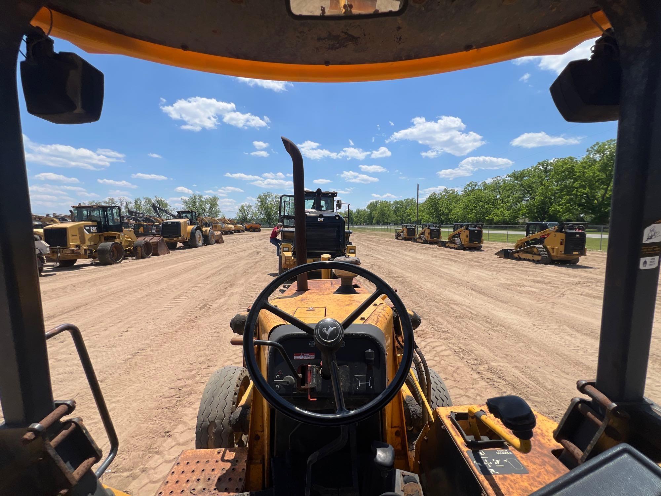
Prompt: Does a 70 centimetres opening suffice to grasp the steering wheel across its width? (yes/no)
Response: yes

